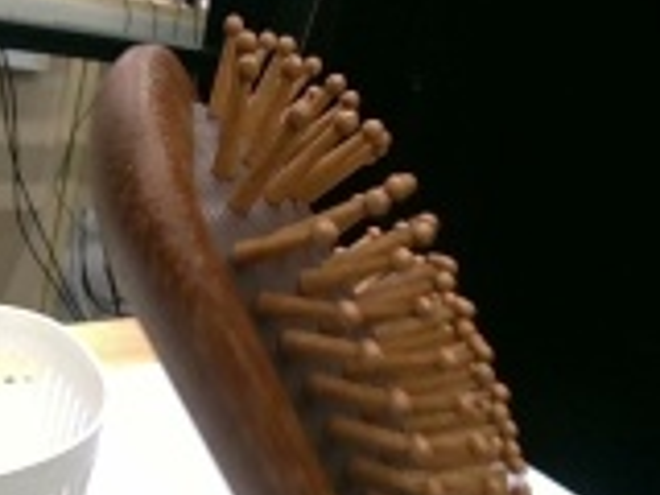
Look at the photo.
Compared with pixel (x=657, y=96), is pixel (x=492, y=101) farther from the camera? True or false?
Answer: True
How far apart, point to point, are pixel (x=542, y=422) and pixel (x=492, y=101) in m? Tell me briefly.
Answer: About 0.53 m.
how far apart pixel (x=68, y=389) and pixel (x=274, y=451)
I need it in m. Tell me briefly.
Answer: Roughly 0.25 m.
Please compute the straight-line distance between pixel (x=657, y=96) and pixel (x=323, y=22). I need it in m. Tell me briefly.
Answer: Around 0.53 m, point to point.
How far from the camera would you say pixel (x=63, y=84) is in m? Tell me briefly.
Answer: 1.59 m, roughly.
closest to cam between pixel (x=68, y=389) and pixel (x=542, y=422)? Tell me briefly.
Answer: Pixel (x=68, y=389), it seems.
